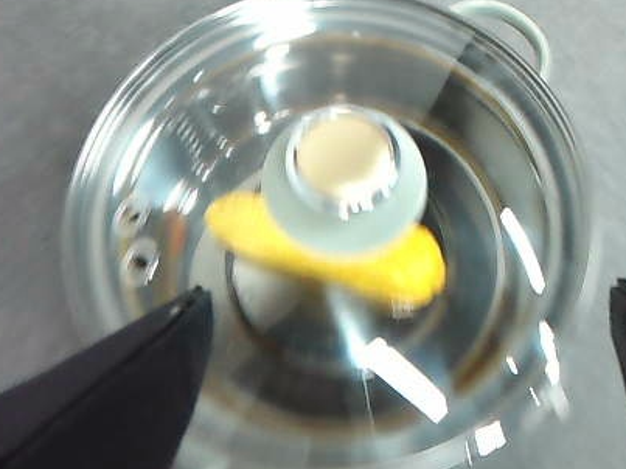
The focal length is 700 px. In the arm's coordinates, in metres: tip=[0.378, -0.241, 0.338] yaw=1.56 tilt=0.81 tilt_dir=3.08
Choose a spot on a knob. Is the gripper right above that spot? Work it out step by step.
Knob: at (339, 177)
Going straight down, the gripper lands at: (393, 421)
Error right in the picture ≈ -0.023 m
Error up in the picture ≈ 0.085 m
Picture right, in the arm's axes = (cos(yaw), sin(yaw)) = (cos(1.56), sin(1.56)) = (0.011, 1.000)
Picture up, in the arm's axes = (-sin(yaw), cos(yaw)) = (-1.000, 0.011)
Move = error right · picture right + error up · picture up = -0.023 · (0.011, 1.000) + 0.085 · (-1.000, 0.011) = (-0.085, -0.022) m
New position = tip + move = (0.378, -0.241) + (-0.085, -0.022) = (0.293, -0.263) m
Distance to move = √((-0.085)² + (-0.022)²) = 0.088 m
Lined up (within 0.02 m)? 0.088 ≥ 0.02, so no
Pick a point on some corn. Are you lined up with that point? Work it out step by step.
Corn: at (401, 269)
Going straight down, the gripper lands at: (393, 421)
Error right in the picture ≈ 0.004 m
Error up in the picture ≈ 0.079 m
Picture right, in the arm's axes = (cos(yaw), sin(yaw)) = (cos(1.56), sin(1.56)) = (0.011, 1.000)
Picture up, in the arm's axes = (-sin(yaw), cos(yaw)) = (-1.000, 0.011)
Move = error right · picture right + error up · picture up = 0.004 · (0.011, 1.000) + 0.079 · (-1.000, 0.011) = (-0.079, 0.005) m
New position = tip + move = (0.378, -0.241) + (-0.079, 0.005) = (0.299, -0.236) m
Distance to move = √((-0.079)² + 0.005²) = 0.079 m
Lined up (within 0.02 m)? 0.079 ≥ 0.02, so no
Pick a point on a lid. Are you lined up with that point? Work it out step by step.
Lid: at (185, 165)
Going straight down, the gripper lands at: (393, 421)
Error right in the picture ≈ -0.107 m
Error up in the picture ≈ 0.126 m
Picture right, in the arm's axes = (cos(yaw), sin(yaw)) = (cos(1.56), sin(1.56)) = (0.011, 1.000)
Picture up, in the arm's axes = (-sin(yaw), cos(yaw)) = (-1.000, 0.011)
Move = error right · picture right + error up · picture up = -0.107 · (0.011, 1.000) + 0.126 · (-1.000, 0.011) = (-0.127, -0.106) m
New position = tip + move = (0.378, -0.241) + (-0.127, -0.106) = (0.251, -0.347) m
Distance to move = √((-0.127)² + (-0.106)²) = 0.165 m
Lined up (within 0.02 m)? 0.165 ≥ 0.02, so no
